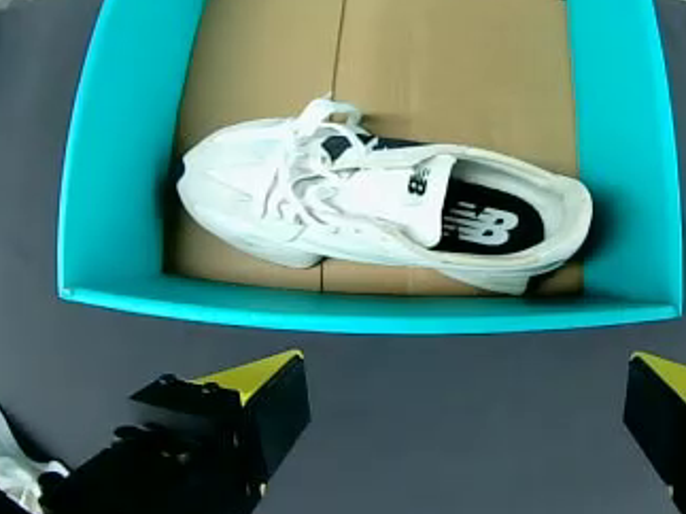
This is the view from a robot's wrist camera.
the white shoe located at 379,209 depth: 24.7 centimetres
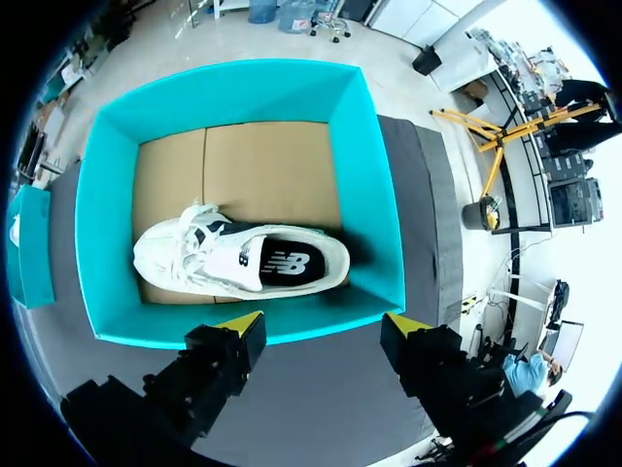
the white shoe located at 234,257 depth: 17.7 centimetres
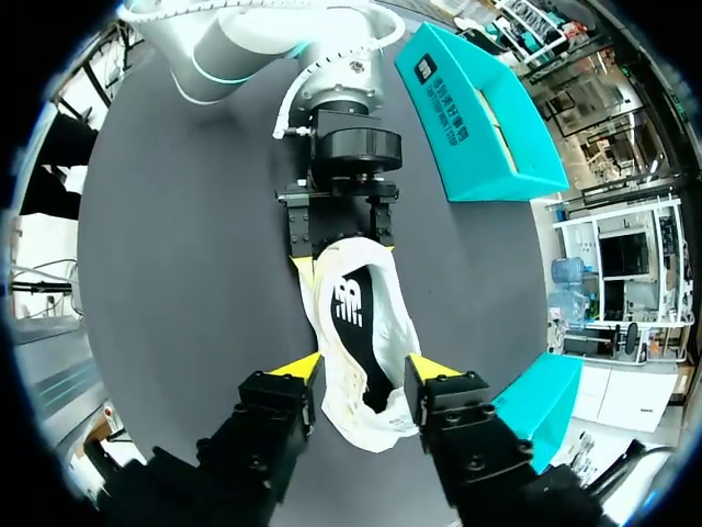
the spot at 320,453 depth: 26.4 centimetres
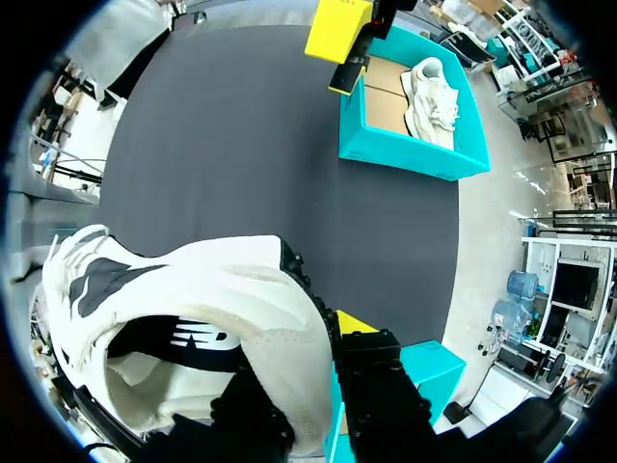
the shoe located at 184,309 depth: 6.2 centimetres
